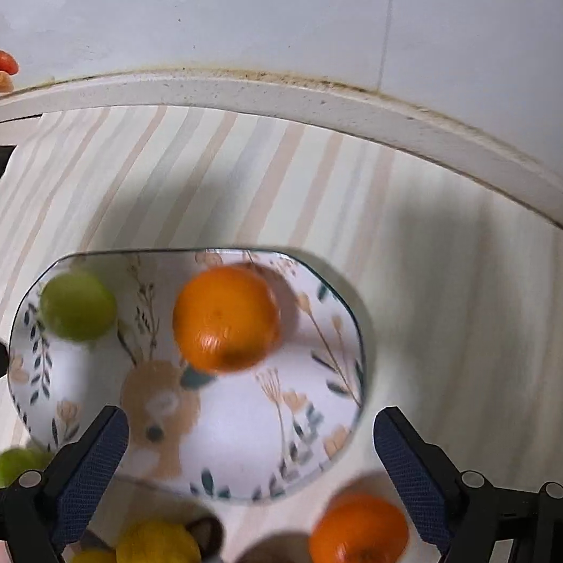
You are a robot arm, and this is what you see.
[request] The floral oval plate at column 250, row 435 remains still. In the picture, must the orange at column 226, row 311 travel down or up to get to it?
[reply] down
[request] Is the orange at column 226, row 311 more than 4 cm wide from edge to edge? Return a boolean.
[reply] true
